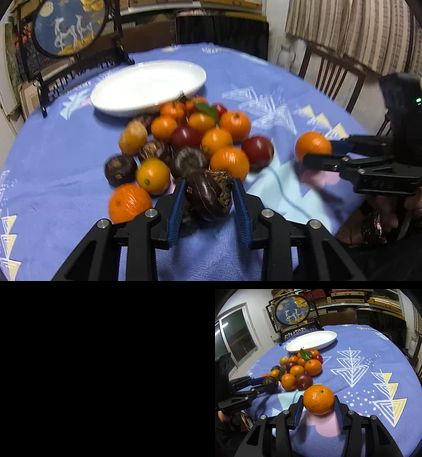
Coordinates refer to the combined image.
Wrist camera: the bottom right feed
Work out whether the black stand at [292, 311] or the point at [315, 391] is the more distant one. My answer is the black stand at [292, 311].
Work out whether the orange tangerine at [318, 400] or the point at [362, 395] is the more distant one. My answer is the point at [362, 395].
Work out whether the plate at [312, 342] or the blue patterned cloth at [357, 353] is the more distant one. My answer is the plate.
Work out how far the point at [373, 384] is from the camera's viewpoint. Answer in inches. Depth: 5.7 in.
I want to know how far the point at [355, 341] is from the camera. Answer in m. I'd estimate 0.314 m.
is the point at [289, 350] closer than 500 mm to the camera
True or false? True.
